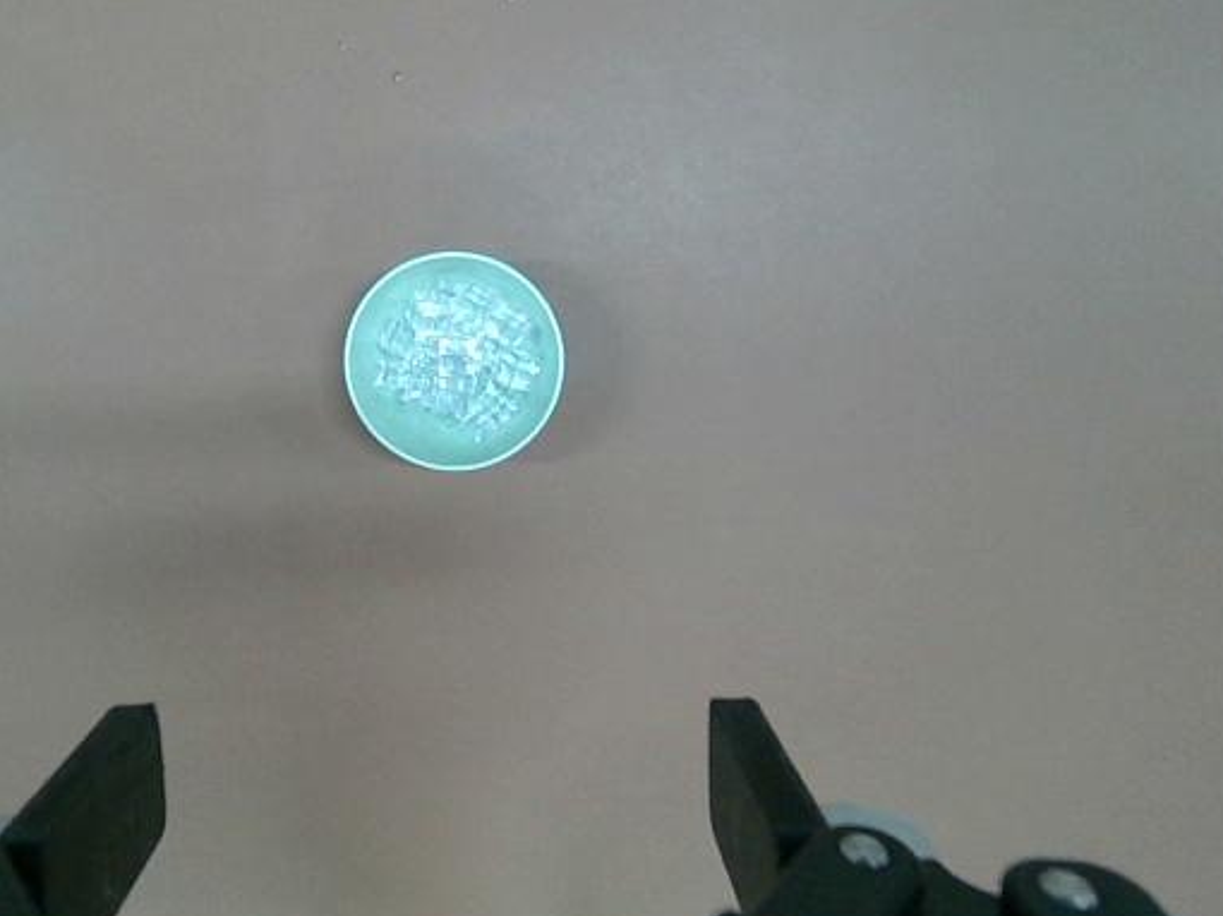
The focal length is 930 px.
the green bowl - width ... 5.3 inches.
